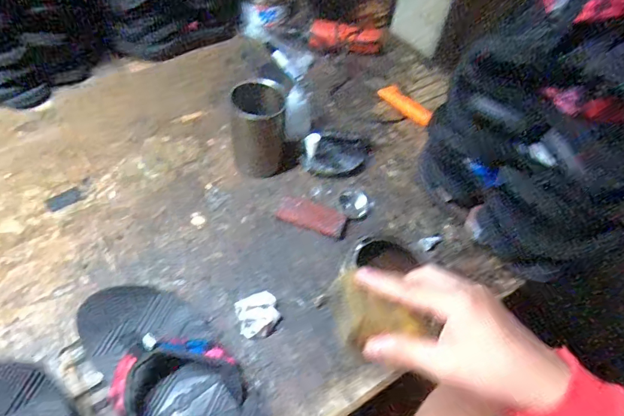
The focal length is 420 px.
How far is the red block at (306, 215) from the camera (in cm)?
56.5
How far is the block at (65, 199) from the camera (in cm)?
56.9
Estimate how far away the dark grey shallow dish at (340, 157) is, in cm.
61.9
